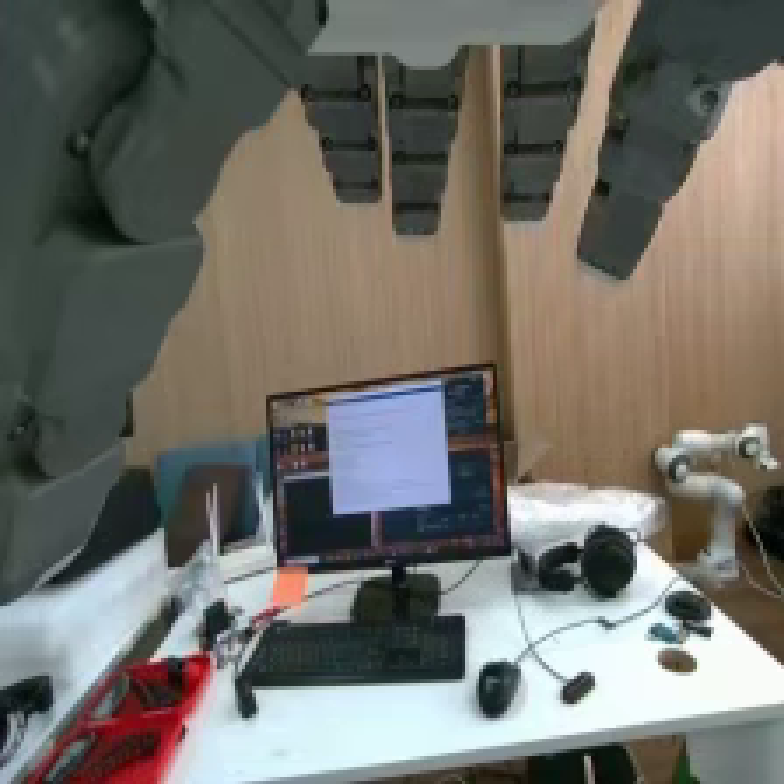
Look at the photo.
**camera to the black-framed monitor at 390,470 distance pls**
It's 108.8 cm away.

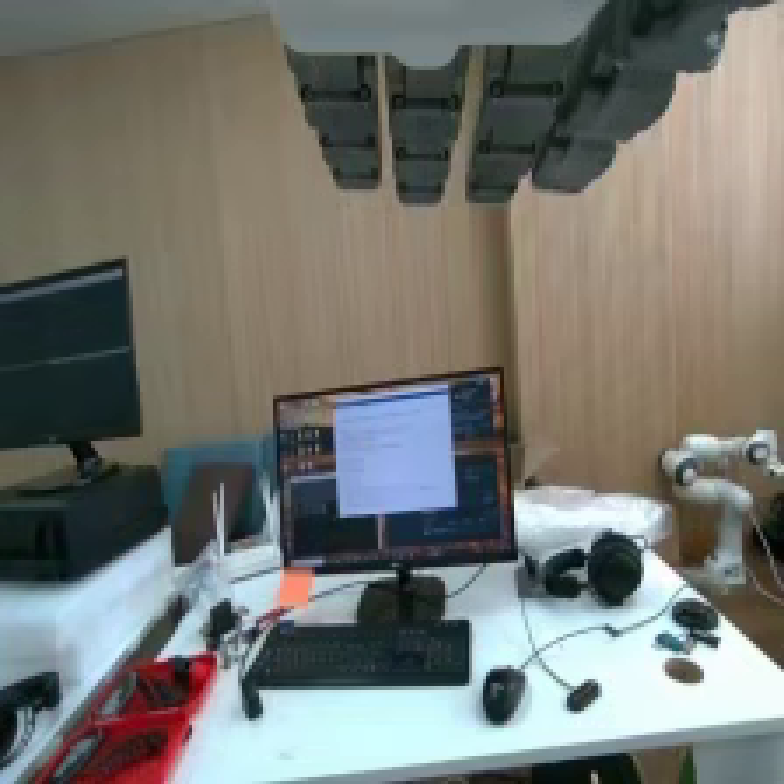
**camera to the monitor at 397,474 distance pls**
It's 108.8 cm away.

